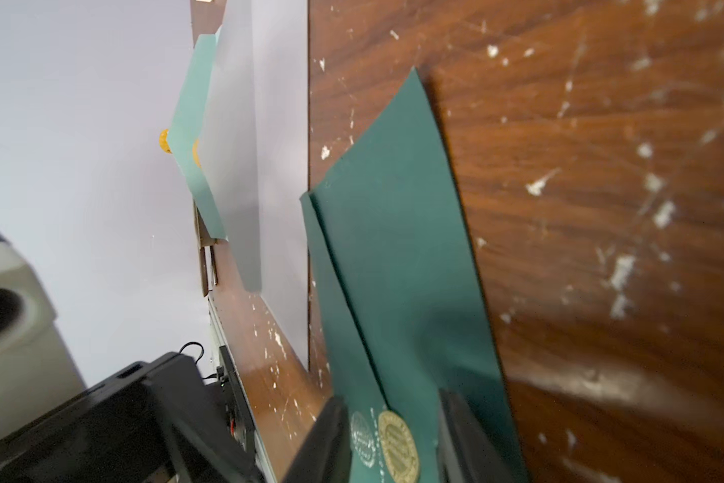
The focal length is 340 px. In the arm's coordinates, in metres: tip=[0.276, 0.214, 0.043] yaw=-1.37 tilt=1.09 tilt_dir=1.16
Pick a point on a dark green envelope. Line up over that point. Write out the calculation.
Dark green envelope: pixel (384, 202)
Where the gripper would land: (440, 395)
Offset right in the image ≈ -0.021 m
Offset up in the image ≈ 0.058 m
Image right, in the arm's axes = (cos(yaw), sin(yaw)) = (cos(-1.37), sin(-1.37)) = (0.199, -0.980)
Image up, in the arm's axes = (-sin(yaw), cos(yaw)) = (0.980, 0.199)
Move = offset right · image right + offset up · image up = -0.021 · (0.199, -0.980) + 0.058 · (0.980, 0.199) = (0.053, 0.032) m
Goal = tip + move = (0.276, 0.214) + (0.053, 0.032) = (0.329, 0.246) m
Distance to move = √(0.053² + 0.032²) = 0.062 m
Already lined up (within 0.02 m)? 0.062 ≥ 0.02, so no
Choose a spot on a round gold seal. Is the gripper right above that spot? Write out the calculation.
Round gold seal: pixel (401, 454)
Where the gripper would land: (440, 395)
Offset right in the image ≈ -0.024 m
Offset up in the image ≈ -0.029 m
Image right, in the arm's axes = (cos(yaw), sin(yaw)) = (cos(-1.37), sin(-1.37)) = (0.199, -0.980)
Image up, in the arm's axes = (-sin(yaw), cos(yaw)) = (0.980, 0.199)
Move = offset right · image right + offset up · image up = -0.024 · (0.199, -0.980) + (-0.029) · (0.980, 0.199) = (-0.033, 0.018) m
Goal = tip + move = (0.276, 0.214) + (-0.033, 0.018) = (0.243, 0.232) m
Distance to move = √((-0.033)² + 0.018²) = 0.038 m
Lined up (within 0.02 m)? 0.038 ≥ 0.02, so no
